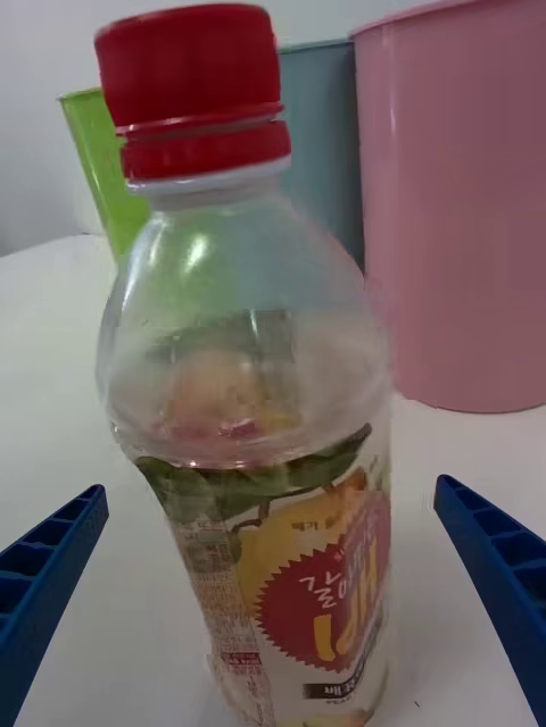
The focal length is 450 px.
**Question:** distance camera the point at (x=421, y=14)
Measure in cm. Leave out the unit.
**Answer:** 20.4

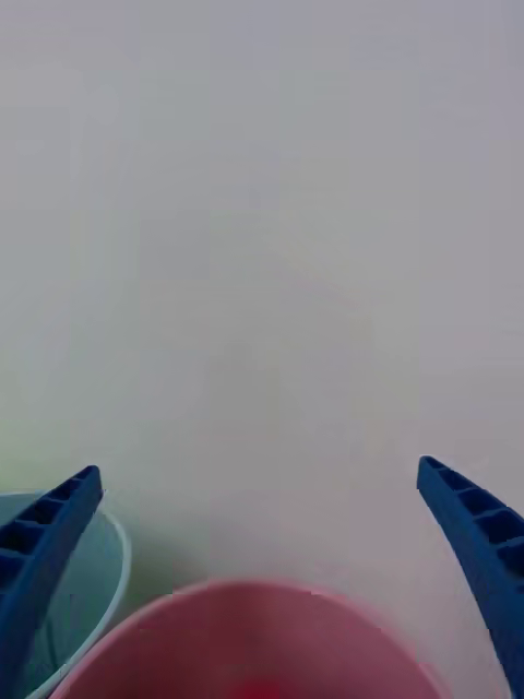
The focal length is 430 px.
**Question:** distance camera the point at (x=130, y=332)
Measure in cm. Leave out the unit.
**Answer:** 30.3

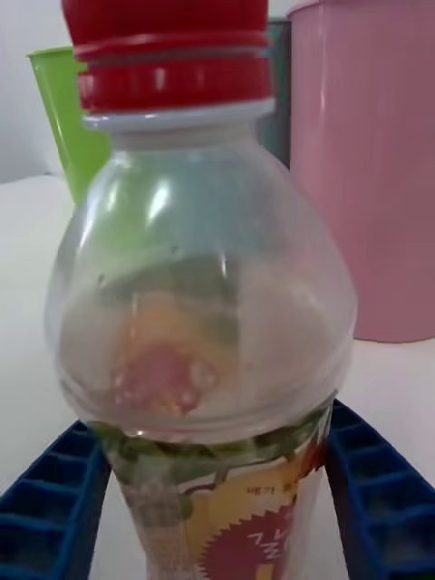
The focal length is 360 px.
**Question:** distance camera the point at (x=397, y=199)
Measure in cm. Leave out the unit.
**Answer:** 22.7

